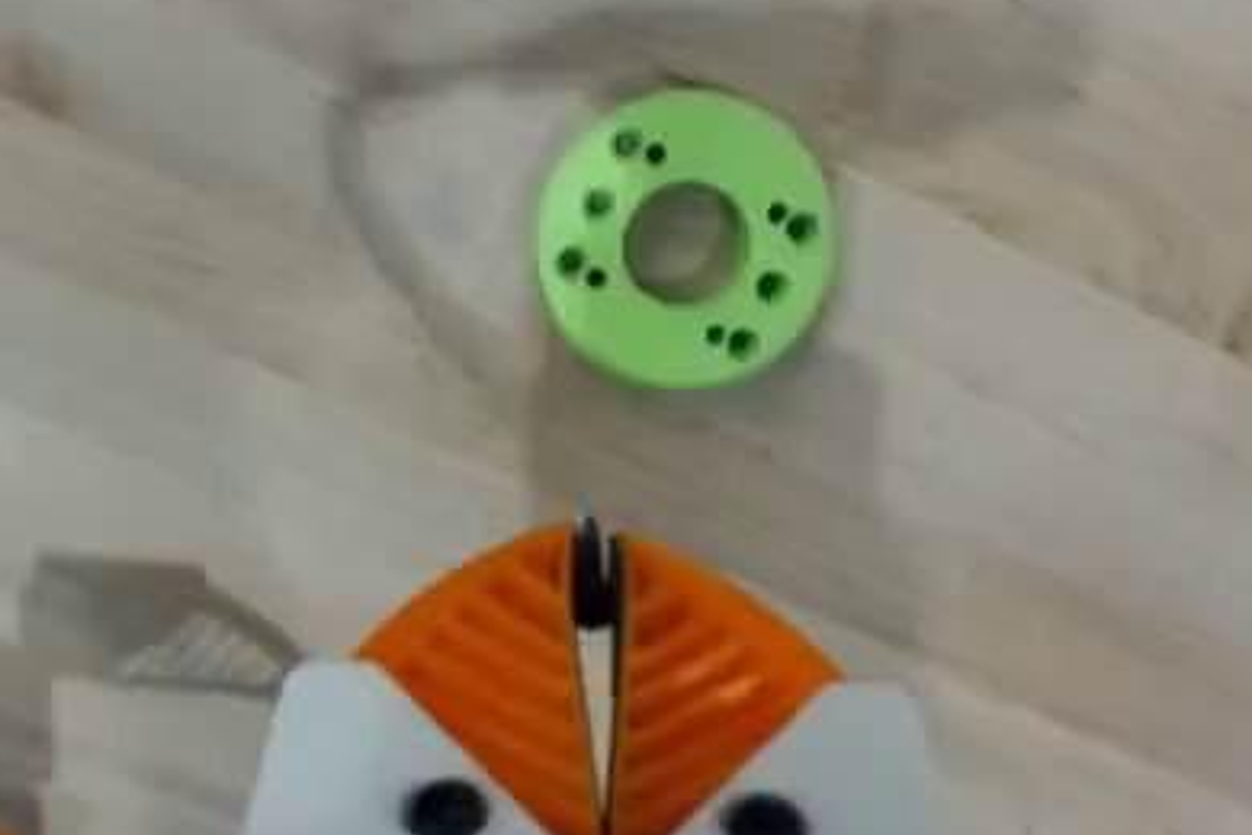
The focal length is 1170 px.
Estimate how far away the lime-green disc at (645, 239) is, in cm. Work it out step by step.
Actual size ≈ 8.7 cm
Opposite edges: (537, 239), (833, 239)
Size in pixels = 833 - 537 = 296 px
Depth = focal length * actual size / size in pixels = 1170 * 8.7 / 296 = 34.4 cm
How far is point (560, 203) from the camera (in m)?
0.341
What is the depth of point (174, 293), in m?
0.368
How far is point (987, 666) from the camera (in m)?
0.408
